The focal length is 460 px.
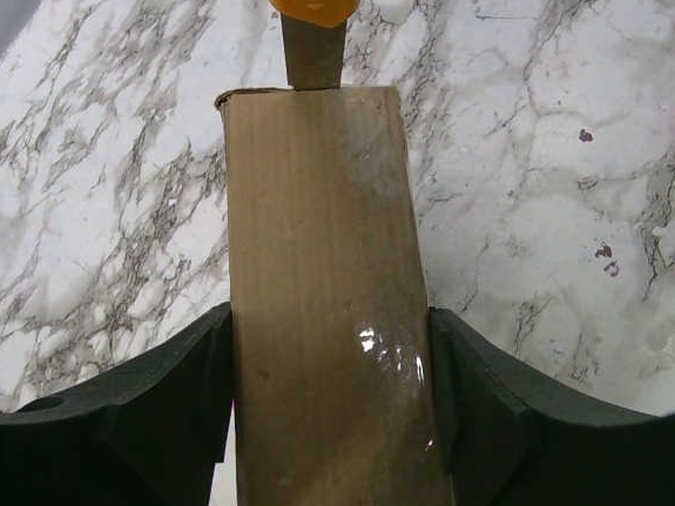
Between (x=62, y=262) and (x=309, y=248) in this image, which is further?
(x=62, y=262)

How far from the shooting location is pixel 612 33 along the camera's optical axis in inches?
12.10

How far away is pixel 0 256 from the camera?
0.45 metres

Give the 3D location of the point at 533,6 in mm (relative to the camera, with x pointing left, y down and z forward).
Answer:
(-143, -180, 330)

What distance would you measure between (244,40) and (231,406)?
1.190 ft

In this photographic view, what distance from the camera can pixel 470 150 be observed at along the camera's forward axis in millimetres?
321

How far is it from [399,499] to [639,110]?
11.48 inches

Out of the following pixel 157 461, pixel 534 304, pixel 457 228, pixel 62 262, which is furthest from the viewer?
pixel 62 262

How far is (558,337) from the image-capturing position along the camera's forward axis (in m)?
0.28

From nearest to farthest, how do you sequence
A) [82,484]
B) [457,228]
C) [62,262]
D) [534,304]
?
1. [82,484]
2. [534,304]
3. [457,228]
4. [62,262]

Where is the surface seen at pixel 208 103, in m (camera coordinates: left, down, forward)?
(0.112, -0.130, 0.407)

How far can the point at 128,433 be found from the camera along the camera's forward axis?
7.5 cm

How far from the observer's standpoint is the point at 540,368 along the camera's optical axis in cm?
27.6

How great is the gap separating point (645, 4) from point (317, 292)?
1.070 ft

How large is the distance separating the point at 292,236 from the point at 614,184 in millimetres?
240

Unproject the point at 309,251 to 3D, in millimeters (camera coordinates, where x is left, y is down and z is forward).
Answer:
(9, 0, 143)

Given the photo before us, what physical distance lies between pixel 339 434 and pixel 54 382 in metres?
0.36

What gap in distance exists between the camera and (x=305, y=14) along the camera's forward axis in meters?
0.13

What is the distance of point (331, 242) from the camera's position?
14.4cm

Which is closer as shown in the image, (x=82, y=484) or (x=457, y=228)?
(x=82, y=484)

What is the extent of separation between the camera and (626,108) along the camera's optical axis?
293 millimetres

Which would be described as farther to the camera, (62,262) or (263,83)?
(62,262)

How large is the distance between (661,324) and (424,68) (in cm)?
23.7
